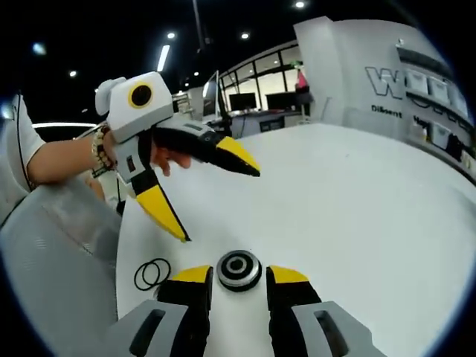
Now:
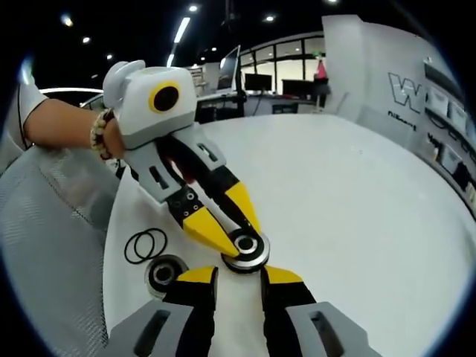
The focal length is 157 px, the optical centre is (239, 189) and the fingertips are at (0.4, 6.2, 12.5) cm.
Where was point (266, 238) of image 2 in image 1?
[256, 257]
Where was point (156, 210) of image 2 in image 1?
[159, 242]
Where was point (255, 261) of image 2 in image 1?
[246, 278]
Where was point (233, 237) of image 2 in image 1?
[226, 259]
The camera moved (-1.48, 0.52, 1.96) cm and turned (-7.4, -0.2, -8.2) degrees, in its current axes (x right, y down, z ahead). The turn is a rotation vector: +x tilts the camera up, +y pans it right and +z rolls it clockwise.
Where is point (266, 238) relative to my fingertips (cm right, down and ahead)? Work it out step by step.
Same point in image 1: (256, 257)
Lens distortion: small
Corrected for the turn = (256, 257) rotated by (7.4, 0.2, 8.2) degrees = (248, 236)
Disparity in x = 248 - 266 = -18 px
Pixels from centre = 248 - 239 = 9 px
Depth = (focal length × move right - pixels from centre × move ahead) / disparity = (157 × (-1.48) - 9 × 1.96) / (-18) = (-232.36 - 17.64) / (-18) = -250 / (-18) = 13.9 cm
Right of the camera ≈ 2.5 cm
Down from the camera ≈ 4.5 cm
Offset = (right, down, depth) - fingertips = (2.5, 4.5, 13.9) - (0.4, 6.2, 12.5) = (2.1, -1.7, 1.4) cm
Would the fingertips close on that exact spot? maybe
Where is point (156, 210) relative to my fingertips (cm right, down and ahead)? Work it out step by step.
Same point in image 1: (159, 242)
Lens distortion: too large to triangulate
Estimated depth ≈ 19.2 cm
Right of the camera ≈ -11.4 cm
Down from the camera ≈ 2.8 cm
Offset = (right, down, depth) - fingertips = (-11.4, 2.8, 19.2) - (0.4, 6.2, 12.5) = (-11.8, -3.4, 6.7) cm
Would the fingertips close on that exact spot? no
